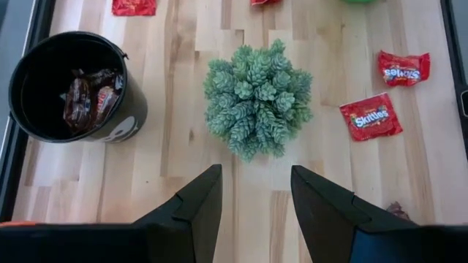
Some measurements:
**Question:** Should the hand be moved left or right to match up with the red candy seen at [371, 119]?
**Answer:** right

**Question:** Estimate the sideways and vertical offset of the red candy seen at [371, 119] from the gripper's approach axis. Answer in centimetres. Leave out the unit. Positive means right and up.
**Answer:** (21.0, -5.4)

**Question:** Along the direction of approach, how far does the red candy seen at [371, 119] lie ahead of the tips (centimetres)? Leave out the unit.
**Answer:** 27.5

